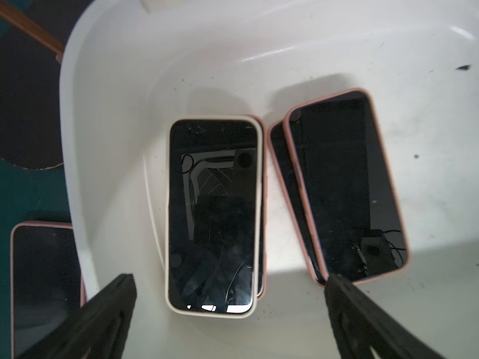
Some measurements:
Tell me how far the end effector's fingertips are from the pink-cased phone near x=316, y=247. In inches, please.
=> ~4.0 in.
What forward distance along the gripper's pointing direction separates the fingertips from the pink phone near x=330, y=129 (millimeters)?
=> ~96 mm.
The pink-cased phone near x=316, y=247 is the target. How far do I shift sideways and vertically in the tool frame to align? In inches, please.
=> Right by 2.8 in; down by 1.5 in.
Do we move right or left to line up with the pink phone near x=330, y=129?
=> Right.
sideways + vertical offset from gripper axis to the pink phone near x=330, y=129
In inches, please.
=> Right by 3.2 in; up by 1.8 in.
